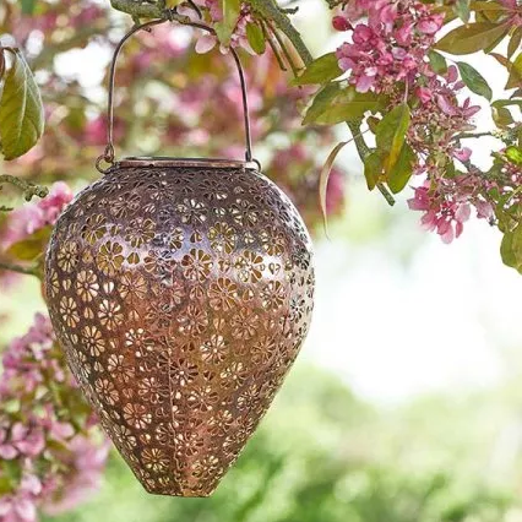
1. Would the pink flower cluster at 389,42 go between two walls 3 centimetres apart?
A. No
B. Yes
A
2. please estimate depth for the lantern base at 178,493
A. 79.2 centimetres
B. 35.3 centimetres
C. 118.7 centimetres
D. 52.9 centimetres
C
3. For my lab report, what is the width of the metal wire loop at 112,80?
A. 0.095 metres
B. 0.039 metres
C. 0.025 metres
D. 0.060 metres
A
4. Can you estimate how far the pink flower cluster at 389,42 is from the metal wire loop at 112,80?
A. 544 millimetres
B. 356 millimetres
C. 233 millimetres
C
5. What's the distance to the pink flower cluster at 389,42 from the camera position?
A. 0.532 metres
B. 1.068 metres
B
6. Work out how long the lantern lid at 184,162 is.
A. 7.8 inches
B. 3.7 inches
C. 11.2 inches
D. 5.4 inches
B
